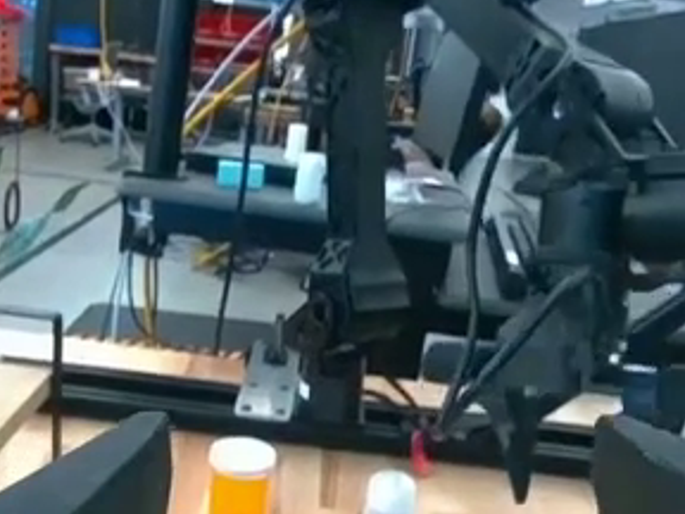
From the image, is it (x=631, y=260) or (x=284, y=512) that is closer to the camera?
(x=631, y=260)

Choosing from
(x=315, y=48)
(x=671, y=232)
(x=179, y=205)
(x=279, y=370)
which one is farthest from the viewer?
(x=179, y=205)

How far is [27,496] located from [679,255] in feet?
1.378

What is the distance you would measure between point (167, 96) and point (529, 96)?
637 mm

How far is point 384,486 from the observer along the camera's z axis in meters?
0.510

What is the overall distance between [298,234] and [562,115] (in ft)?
1.803

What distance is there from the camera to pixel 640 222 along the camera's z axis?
0.443 m

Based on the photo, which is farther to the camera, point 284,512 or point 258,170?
point 258,170

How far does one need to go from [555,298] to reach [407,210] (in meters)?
0.550

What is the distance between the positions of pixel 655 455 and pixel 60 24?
16.783 feet

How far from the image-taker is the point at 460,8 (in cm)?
53.7

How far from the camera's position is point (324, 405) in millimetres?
669

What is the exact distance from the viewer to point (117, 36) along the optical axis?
4.731 metres

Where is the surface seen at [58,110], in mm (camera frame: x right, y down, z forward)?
(-1779, -908, 4804)

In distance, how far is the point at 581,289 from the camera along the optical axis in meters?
0.449

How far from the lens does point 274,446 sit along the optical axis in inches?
25.84

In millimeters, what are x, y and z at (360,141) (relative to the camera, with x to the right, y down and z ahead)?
(13, -92, 627)

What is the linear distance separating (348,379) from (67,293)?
9.160ft

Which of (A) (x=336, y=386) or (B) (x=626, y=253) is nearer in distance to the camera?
(B) (x=626, y=253)

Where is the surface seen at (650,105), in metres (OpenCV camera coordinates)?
(0.185, -0.090, 0.478)

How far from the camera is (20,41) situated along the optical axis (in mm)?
4680

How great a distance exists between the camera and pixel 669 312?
0.639 m

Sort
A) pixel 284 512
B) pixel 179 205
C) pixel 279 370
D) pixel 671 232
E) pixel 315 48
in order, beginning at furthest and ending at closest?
pixel 179 205 → pixel 279 370 → pixel 315 48 → pixel 284 512 → pixel 671 232
